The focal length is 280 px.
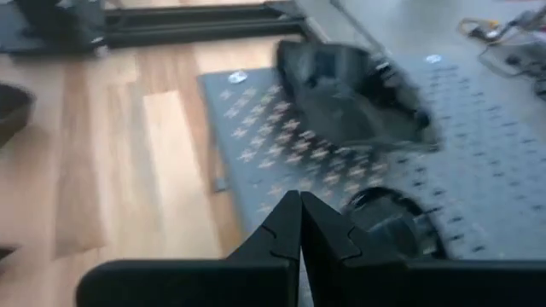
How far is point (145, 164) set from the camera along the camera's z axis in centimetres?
29.7

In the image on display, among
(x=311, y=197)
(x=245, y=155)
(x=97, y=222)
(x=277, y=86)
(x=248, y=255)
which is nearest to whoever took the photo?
(x=248, y=255)

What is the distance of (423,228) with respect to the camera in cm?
13.6

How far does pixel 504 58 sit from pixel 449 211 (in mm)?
3329

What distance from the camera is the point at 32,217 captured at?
24.8 centimetres

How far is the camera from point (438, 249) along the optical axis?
0.439ft

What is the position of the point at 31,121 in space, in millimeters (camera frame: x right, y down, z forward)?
(-269, -37, 308)

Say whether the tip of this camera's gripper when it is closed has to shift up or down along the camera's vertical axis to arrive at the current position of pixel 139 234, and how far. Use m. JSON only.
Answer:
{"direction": "down", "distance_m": 0.055}

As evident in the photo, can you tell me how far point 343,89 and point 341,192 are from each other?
64 millimetres

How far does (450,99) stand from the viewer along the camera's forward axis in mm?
211

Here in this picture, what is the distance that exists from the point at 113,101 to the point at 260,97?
0.251m

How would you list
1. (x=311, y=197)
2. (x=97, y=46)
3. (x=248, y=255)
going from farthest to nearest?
1. (x=97, y=46)
2. (x=311, y=197)
3. (x=248, y=255)

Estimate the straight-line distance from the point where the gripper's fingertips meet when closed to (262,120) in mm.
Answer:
73

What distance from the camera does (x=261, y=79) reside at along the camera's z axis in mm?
191

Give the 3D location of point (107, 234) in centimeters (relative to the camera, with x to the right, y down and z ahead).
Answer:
(-14.8, 7.2, 24.9)

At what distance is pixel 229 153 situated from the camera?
15.1cm

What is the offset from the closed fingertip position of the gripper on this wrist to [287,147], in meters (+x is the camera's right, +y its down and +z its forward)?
(-0.002, -0.022, 0.050)

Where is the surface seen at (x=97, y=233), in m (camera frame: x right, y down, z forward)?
(-0.157, 0.070, 0.248)

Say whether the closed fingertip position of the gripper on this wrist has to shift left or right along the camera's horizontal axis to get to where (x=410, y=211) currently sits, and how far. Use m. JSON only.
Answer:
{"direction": "right", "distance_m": 0.059}

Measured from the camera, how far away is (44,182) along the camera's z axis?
0.881 feet

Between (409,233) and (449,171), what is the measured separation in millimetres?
62

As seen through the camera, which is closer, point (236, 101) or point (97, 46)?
point (236, 101)

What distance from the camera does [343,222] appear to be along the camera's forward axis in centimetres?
7.8

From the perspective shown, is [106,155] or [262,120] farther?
[106,155]

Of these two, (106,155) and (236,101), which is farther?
(106,155)

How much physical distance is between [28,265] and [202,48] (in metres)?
0.344

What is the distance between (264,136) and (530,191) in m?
0.167
